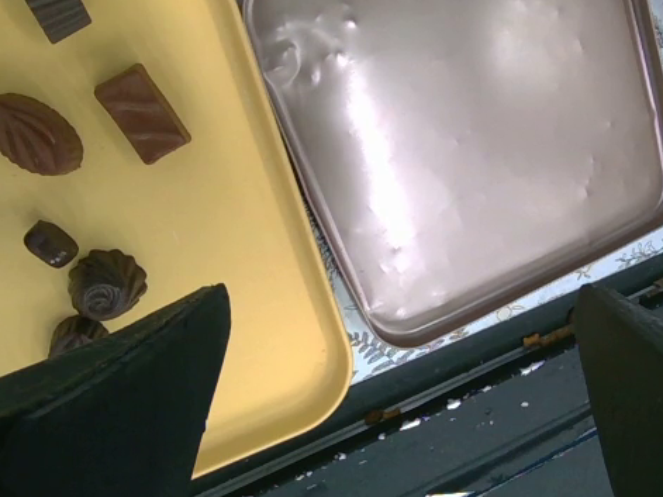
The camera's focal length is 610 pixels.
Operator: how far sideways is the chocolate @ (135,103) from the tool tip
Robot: left 104 mm
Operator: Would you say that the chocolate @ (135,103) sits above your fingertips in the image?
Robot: yes
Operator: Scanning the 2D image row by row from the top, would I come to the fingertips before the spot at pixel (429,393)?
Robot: yes
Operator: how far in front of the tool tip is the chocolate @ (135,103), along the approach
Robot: 102 mm
